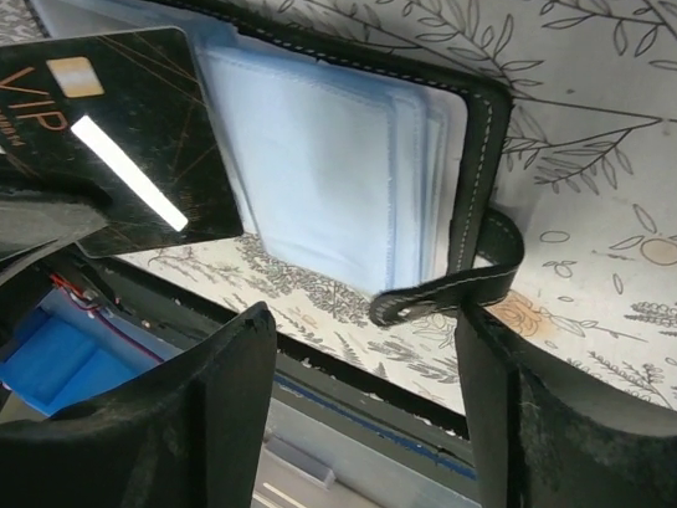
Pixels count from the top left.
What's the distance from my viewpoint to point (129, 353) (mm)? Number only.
769

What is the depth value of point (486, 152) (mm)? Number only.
124

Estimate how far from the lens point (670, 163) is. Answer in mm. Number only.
104

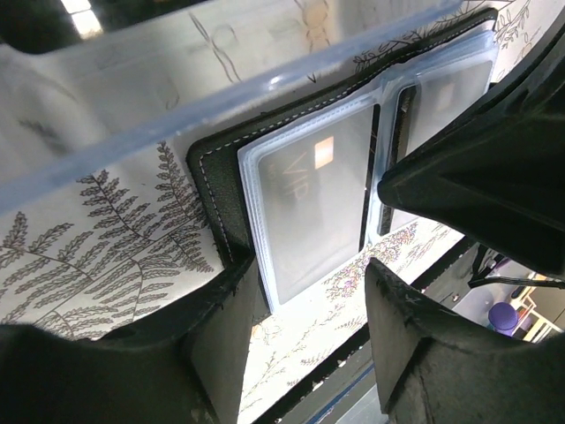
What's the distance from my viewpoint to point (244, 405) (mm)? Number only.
231

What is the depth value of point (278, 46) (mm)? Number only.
112

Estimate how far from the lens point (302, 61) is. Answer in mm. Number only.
121

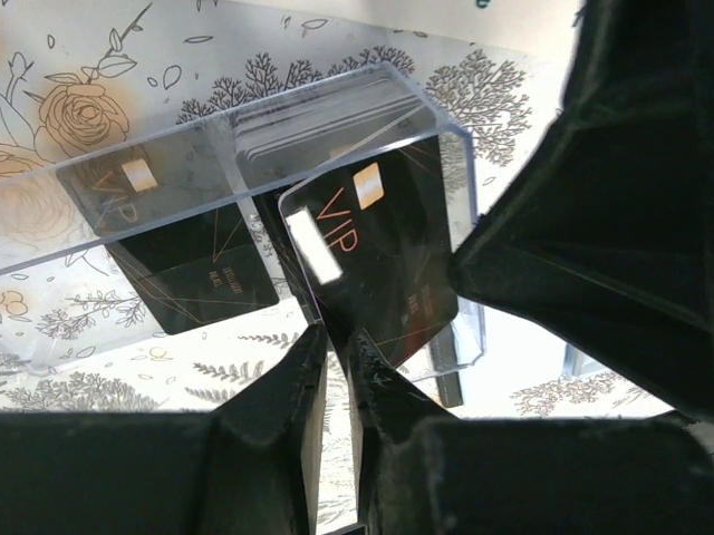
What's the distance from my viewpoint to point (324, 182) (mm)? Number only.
128

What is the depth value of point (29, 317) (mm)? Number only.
201

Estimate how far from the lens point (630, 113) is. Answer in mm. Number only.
72

